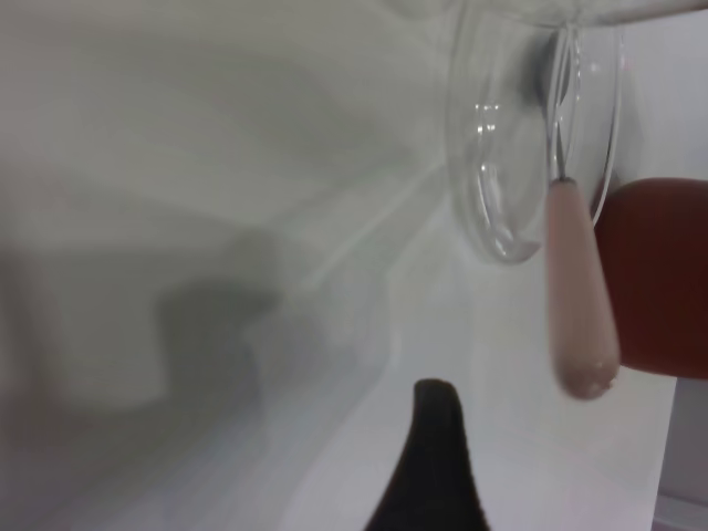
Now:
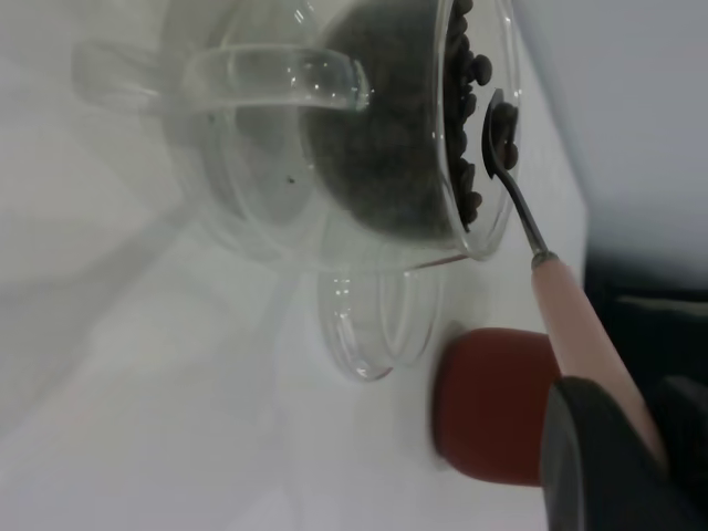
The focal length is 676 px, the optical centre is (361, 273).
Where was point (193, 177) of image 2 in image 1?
out of view
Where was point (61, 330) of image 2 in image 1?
[62, 76]
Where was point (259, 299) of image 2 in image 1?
[389, 92]
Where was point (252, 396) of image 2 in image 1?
[377, 242]
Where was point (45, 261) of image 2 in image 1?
out of view
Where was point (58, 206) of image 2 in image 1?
out of view
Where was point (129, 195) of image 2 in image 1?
out of view
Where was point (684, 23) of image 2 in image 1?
out of view
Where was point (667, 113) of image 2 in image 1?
out of view
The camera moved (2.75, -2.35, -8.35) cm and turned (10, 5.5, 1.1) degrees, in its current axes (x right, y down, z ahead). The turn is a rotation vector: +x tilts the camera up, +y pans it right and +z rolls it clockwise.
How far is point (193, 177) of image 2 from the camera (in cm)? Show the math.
Match in image 1: out of view, so can't triangulate
Depth by eye ≈ 21.2 cm
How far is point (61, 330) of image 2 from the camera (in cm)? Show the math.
Match in image 1: (62, 76)
Lens distortion: small
Corrected for the turn = (62, 76) rotated by (-10, -5.5, -1.1) degrees = (-10, 199)
Parallax in y = 199 - 330 = -131 px
Pixels from centre = 199 - 273 = -74 px
Depth = (focal length · move down - pixels from centre · move ahead) / parallax = (676 · (-2.35) - (-74) · (-8.35)) / (-131) = (-1588.6 - 617.9) / (-131) = -2206.5 / (-131) = 16.8 cm
